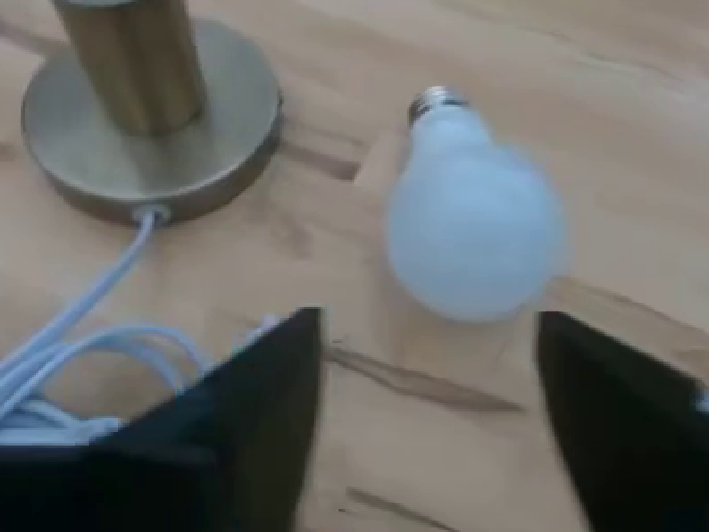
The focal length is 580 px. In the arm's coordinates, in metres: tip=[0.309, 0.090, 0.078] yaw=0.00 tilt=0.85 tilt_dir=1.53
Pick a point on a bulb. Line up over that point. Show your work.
Bulb: at (475, 215)
Spot straight below the gripper: (400, 420)
Error right in the image ≈ 0.019 m
Error up in the image ≈ 0.049 m
Image right, in the arm's axes = (cos(yaw), sin(yaw)) = (cos(0.00), sin(0.00)) = (1.000, 0.000)
Image up, in the arm's axes = (-sin(yaw), cos(yaw)) = (0.000, 1.000)
Move = error right × image right + error up × image up = 0.019 × (1.000, 0.000) + 0.049 × (0.000, 1.000) = (0.019, 0.049) m
Target = tip + move = (0.309, 0.090) + (0.019, 0.049) = (0.328, 0.139) m
Length of the move = √(0.019² + 0.049²) = 0.053 m
Lined up before moving (within 0.02 m)? 0.053 ≥ 0.02, so no
